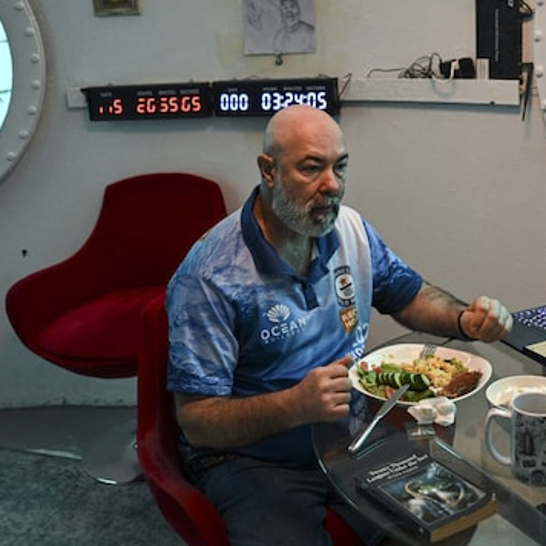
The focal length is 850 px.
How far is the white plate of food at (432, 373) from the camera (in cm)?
169.2
